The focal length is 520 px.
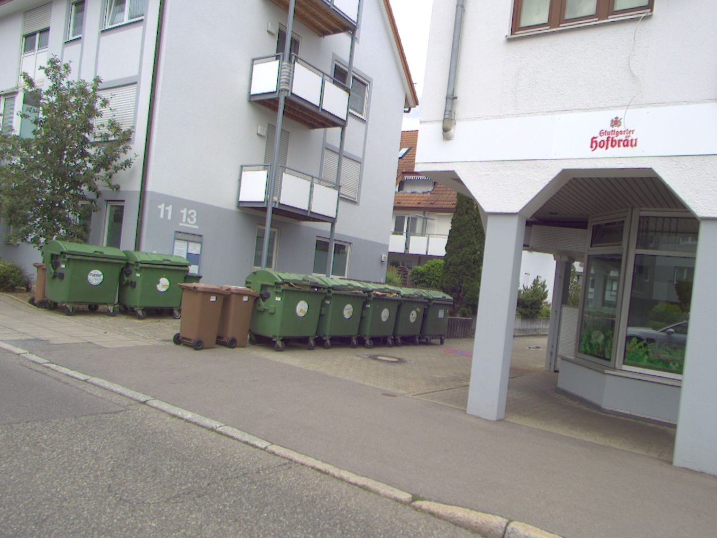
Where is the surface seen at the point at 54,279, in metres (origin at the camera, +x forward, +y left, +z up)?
(11.48, 6.16, -0.23)

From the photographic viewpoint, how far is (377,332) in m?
12.2

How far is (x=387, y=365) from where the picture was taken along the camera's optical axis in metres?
9.95

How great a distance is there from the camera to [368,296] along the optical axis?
38.5 ft

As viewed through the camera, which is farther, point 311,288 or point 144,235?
point 144,235

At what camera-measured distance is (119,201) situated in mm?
13972

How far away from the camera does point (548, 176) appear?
5.90m

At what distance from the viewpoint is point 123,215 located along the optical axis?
1647cm

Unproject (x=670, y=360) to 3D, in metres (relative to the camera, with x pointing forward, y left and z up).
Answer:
(7.18, -4.60, -1.29)

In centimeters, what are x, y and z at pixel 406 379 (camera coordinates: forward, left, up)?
(859, -82, -177)

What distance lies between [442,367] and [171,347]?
16.6 ft

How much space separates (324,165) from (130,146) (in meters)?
6.02

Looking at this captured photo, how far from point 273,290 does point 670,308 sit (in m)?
9.07

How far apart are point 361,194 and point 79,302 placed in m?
10.3

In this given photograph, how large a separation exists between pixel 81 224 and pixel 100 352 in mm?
6646

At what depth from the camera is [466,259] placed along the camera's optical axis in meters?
18.7

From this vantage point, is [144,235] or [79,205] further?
[79,205]

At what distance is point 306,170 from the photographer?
56.0 feet

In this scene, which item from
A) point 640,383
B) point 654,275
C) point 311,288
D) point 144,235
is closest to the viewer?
point 640,383

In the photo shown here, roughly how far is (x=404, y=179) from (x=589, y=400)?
95.1 ft

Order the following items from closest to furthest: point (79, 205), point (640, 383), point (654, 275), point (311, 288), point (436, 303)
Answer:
point (640, 383)
point (311, 288)
point (654, 275)
point (436, 303)
point (79, 205)

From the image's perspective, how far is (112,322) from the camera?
11.4 metres

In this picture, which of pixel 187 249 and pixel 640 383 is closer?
pixel 640 383
